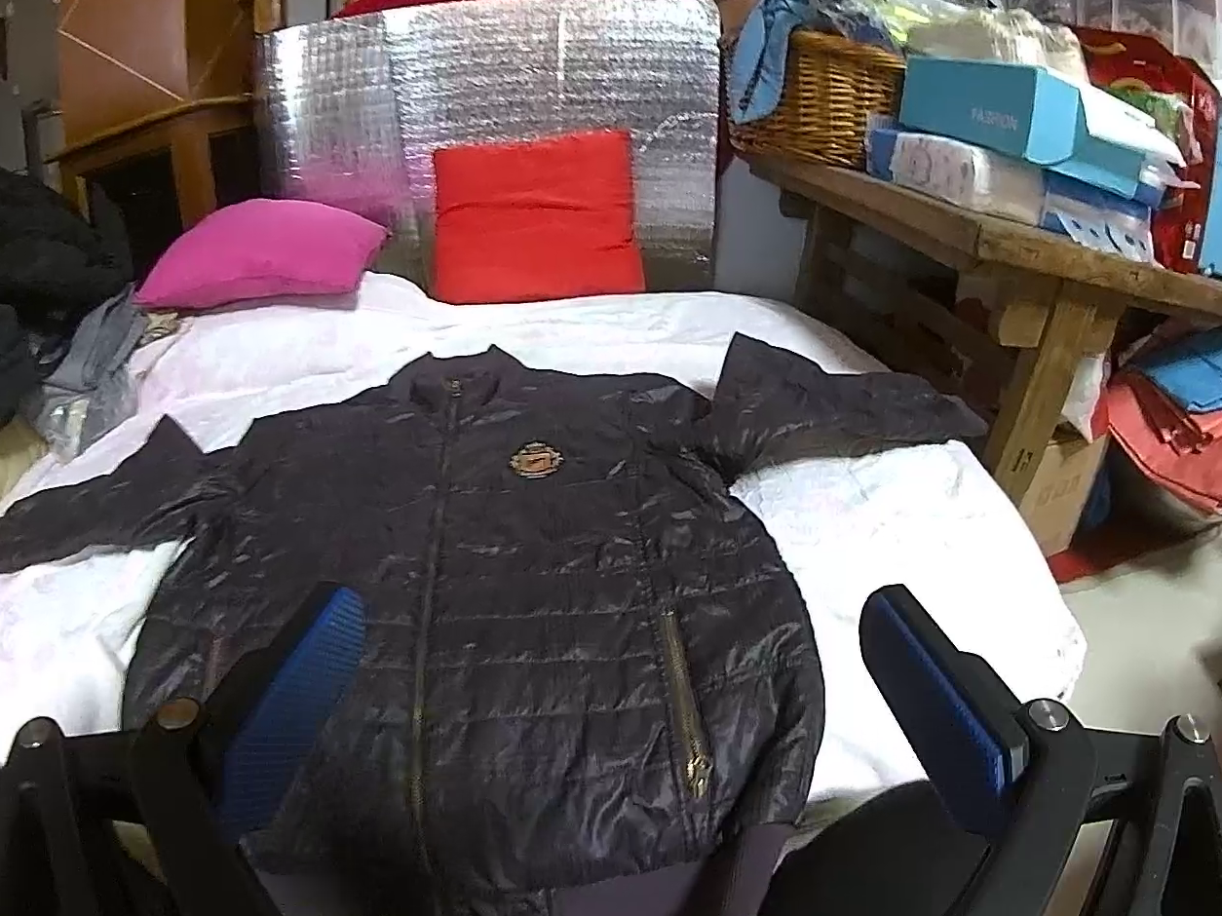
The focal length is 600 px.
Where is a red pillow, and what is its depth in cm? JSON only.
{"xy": [528, 220], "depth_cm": 107.2}
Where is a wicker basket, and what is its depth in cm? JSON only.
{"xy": [837, 79], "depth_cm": 73.9}
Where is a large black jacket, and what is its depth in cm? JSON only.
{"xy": [572, 744], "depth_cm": 31.3}
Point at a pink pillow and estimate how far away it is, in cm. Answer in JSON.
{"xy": [257, 247], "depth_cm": 77.9}
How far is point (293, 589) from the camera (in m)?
0.40
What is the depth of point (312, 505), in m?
0.49
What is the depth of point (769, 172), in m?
1.06
